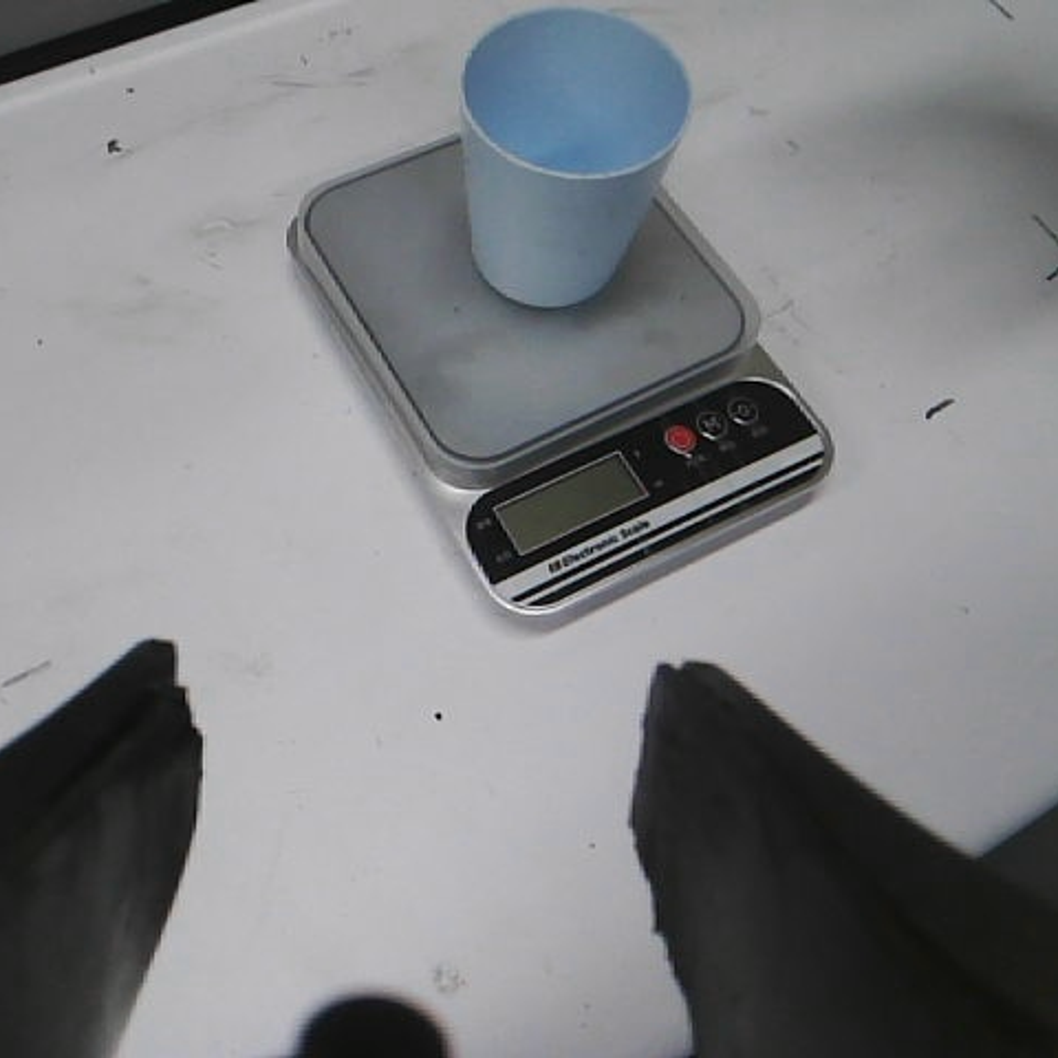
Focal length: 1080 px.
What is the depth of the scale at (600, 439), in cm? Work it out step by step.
Actual size ≈ 14.6 cm
Edge pixels: (401, 433), (717, 258)
Apparent size = √((717 - 401)² + (433 - 258)²) = 361 px
Distance = focal length · actual size / apparent size = 1080 · 14.6 / 361 = 43.7 cm
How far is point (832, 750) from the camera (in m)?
0.374
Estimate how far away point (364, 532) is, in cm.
40.7
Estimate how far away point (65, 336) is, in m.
0.444
